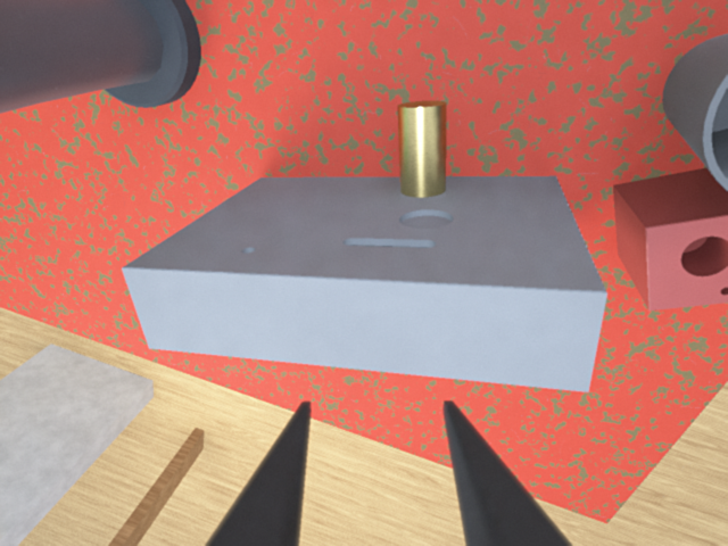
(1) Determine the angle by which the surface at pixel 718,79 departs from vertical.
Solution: 6 deg
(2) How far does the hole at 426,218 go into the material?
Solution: 0.4 centimetres
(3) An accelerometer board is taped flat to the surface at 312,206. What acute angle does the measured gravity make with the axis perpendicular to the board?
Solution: 90 deg
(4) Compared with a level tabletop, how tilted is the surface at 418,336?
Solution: 0 deg
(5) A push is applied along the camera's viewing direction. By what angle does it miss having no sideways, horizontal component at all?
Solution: 31 deg
